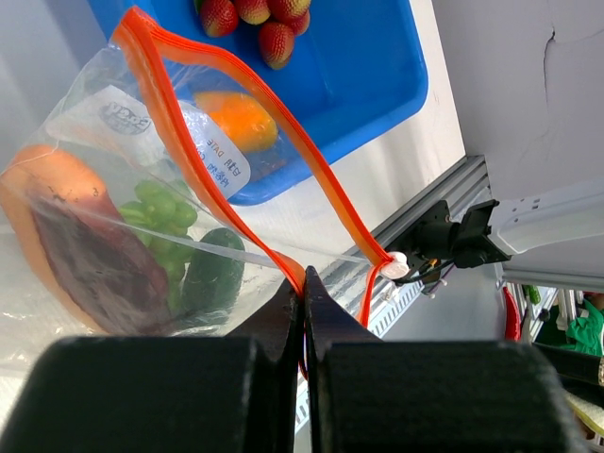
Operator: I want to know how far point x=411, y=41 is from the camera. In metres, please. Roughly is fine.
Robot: 0.40
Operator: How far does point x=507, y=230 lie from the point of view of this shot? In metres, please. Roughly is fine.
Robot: 0.49
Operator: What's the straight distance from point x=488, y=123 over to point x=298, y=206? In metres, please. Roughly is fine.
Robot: 0.53
